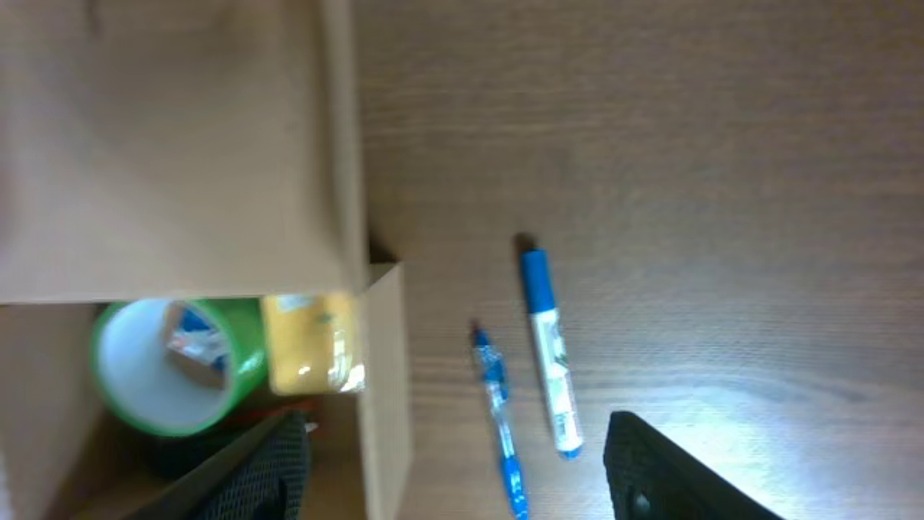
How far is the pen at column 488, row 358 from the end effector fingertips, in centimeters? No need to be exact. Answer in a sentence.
The pen at column 488, row 358 is located 21 cm from the end effector's fingertips.

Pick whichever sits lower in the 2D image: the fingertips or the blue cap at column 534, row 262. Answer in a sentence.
In the 2D image, the fingertips appear lower than the blue cap at column 534, row 262.

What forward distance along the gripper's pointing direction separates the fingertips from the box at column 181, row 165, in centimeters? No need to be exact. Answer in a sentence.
In the pointing direction, the distance still to close between the jaws and the box at column 181, row 165 is 13 cm.

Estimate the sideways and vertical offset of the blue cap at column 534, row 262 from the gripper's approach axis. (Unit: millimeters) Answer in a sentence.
To line the gripper up with the blue cap at column 534, row 262 in its own frame, it should move 46 mm right and 50 mm down.

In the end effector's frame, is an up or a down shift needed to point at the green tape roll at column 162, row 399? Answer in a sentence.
For pointing at the green tape roll at column 162, row 399, the required vertical shift in the tool frame is down.

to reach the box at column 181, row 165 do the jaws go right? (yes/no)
No.

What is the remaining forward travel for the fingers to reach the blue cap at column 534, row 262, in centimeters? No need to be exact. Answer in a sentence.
The remaining forward travel before the fingers are even with the blue cap at column 534, row 262 is 19 cm.

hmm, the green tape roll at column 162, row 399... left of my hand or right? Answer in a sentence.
To line up with the green tape roll at column 162, row 399, the gripper must shift left.

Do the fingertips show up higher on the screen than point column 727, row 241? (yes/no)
No.

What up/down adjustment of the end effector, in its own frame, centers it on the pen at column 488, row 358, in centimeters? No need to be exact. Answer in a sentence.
The up/down offset of the pen at column 488, row 358 from the tool axis, in the tool frame, is 11 cm down.

